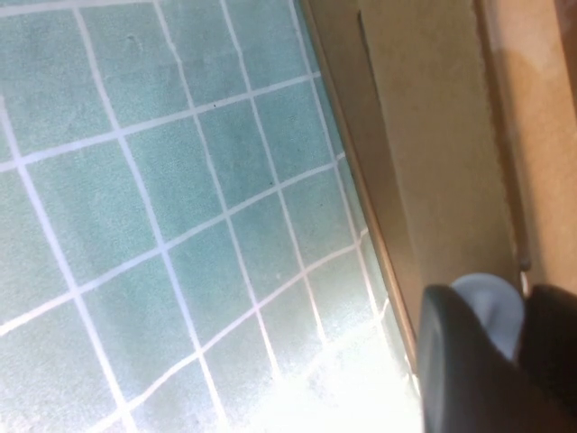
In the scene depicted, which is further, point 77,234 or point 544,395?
point 77,234

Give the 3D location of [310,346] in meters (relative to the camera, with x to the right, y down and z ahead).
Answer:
(0.015, 0.063, 0.274)

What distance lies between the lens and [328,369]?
28.3 centimetres

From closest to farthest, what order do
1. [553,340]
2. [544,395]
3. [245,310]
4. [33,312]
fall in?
[544,395], [553,340], [33,312], [245,310]

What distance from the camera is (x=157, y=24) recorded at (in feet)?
0.731

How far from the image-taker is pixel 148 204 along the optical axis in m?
0.213

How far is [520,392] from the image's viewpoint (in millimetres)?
72

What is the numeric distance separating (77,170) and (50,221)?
20mm

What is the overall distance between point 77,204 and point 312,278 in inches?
5.06

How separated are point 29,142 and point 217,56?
96mm

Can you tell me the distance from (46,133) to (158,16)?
72mm

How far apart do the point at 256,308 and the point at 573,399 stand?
169 millimetres

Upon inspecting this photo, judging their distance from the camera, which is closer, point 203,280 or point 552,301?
point 552,301

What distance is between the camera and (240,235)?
246 mm

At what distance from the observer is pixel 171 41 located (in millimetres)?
227

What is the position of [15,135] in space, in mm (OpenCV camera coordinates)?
(-86, -28, 179)

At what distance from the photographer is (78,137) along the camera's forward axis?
0.637ft

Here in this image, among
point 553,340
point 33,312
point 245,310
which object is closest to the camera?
point 553,340

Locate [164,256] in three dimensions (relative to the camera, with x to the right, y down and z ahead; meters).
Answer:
(-0.046, 0.013, 0.216)

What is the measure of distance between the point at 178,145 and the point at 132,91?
0.091 ft

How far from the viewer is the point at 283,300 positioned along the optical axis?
0.263 meters

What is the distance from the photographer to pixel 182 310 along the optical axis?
0.722 feet

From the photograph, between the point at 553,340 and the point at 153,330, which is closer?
the point at 553,340
